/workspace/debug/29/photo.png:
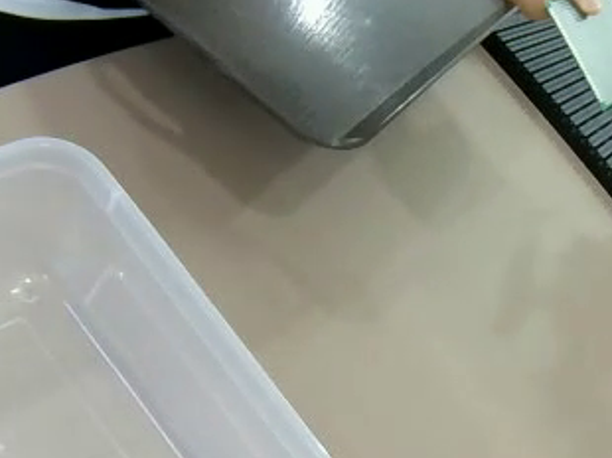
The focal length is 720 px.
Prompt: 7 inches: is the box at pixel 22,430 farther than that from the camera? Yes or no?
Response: Yes

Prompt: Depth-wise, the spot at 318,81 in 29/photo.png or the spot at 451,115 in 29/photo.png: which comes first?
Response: The spot at 318,81 in 29/photo.png

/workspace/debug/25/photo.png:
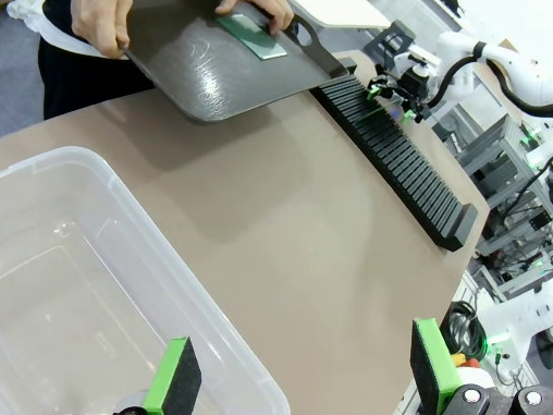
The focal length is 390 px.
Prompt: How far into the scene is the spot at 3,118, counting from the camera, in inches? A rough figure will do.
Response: 53 inches

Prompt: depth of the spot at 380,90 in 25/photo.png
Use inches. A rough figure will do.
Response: 35 inches

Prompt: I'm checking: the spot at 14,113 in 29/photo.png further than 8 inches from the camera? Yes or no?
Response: Yes

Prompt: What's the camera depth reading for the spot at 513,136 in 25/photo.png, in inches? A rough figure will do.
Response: 91 inches

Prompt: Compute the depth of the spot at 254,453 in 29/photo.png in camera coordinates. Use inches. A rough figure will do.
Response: 14 inches

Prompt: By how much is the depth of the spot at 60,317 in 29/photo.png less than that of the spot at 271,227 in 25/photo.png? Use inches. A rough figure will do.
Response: 5 inches

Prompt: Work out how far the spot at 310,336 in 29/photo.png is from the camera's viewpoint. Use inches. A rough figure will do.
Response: 19 inches

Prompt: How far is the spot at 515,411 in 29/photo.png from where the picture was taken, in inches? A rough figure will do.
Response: 21 inches

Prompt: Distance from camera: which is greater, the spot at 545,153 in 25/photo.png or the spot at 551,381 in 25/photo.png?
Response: The spot at 551,381 in 25/photo.png

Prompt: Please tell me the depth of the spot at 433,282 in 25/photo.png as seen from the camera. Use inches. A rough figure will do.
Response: 27 inches

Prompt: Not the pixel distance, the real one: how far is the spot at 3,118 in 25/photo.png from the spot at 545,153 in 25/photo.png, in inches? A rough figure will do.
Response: 117 inches

